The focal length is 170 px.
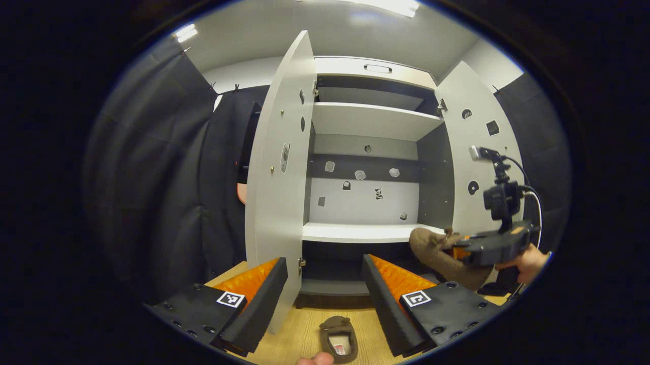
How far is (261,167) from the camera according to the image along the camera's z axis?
0.598ft

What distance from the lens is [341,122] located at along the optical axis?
0.640 metres

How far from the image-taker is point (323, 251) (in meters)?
0.655

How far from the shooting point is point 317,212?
734 mm

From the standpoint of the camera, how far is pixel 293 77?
25.2cm

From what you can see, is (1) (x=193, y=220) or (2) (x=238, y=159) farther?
(2) (x=238, y=159)

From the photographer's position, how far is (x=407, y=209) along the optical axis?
702mm

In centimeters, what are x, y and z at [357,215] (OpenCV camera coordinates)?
(14.8, 15.7, 72.0)

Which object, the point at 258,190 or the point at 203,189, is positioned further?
the point at 203,189

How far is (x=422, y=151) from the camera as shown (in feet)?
2.168

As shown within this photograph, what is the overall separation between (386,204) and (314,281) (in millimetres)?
490

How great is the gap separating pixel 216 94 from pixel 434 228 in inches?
69.76

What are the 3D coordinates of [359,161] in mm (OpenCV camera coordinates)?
(161, -123, 740)

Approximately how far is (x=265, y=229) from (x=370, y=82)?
0.704 metres

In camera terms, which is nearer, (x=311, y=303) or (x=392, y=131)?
(x=311, y=303)

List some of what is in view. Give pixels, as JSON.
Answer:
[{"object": "pale wooden floor", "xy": [305, 339]}]

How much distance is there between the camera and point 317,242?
65.7cm

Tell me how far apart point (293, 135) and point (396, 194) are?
59.4 centimetres
